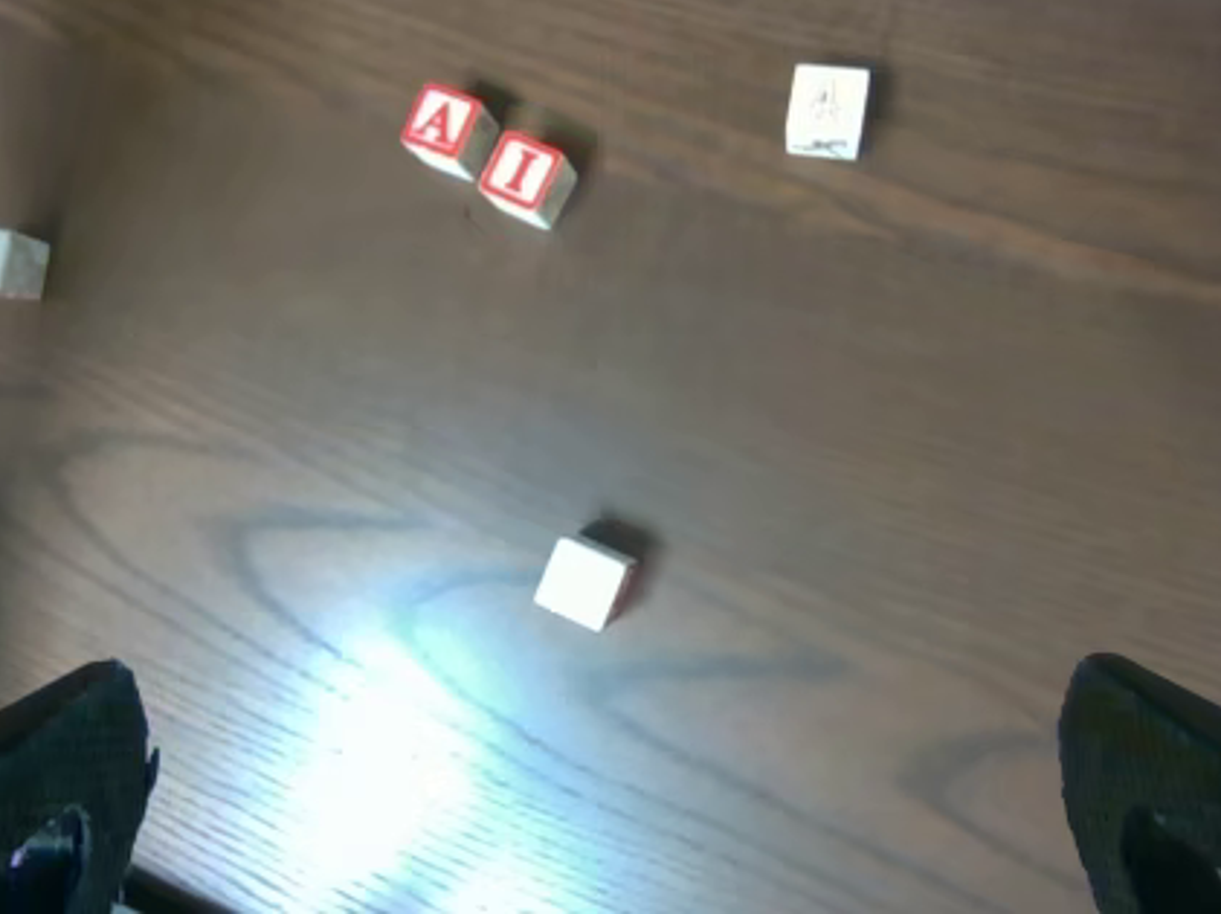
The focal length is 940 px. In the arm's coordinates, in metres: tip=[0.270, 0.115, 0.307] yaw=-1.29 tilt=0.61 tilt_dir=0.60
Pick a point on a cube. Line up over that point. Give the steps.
Cube: at (529, 178)
Spot straight below the gripper: (749, 580)
Offset right in the image ≈ -0.091 m
Offset up in the image ≈ 0.172 m
Image right, in the arm's axes = (cos(yaw), sin(yaw)) = (cos(-1.29), sin(-1.29)) = (0.277, -0.961)
Image up, in the arm's axes = (-sin(yaw), cos(yaw)) = (0.961, 0.277)
Move = offset right × image right + offset up × image up = -0.091 × (0.277, -0.961) + 0.172 × (0.961, 0.277) = (0.140, 0.135) m
New position = tip + move = (0.270, 0.115) + (0.140, 0.135) = (0.410, 0.250) m
Distance to move = √(0.140² + 0.135²) = 0.194 m
Lined up already (within 0.02 m)? 0.194 ≥ 0.02, so no
